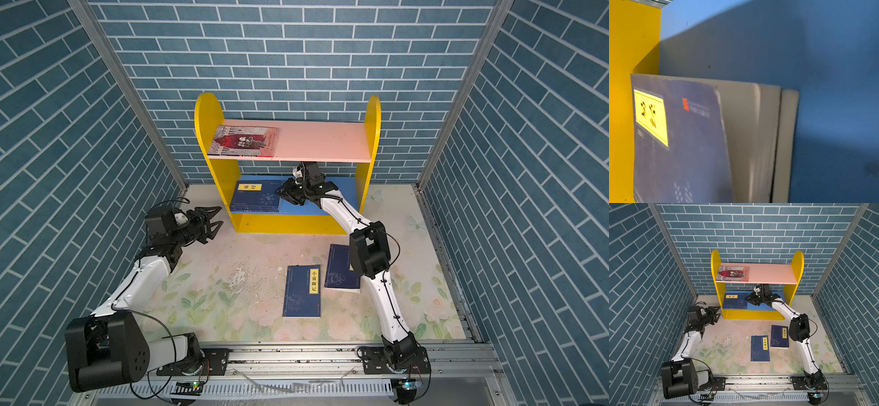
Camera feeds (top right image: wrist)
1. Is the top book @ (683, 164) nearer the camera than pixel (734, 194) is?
No
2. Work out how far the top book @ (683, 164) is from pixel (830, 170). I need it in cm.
Around 7 cm.
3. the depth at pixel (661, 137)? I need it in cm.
Roughly 14 cm.
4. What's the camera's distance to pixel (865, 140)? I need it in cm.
Roughly 8 cm from the viewpoint.
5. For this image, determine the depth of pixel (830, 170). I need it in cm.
9 cm.
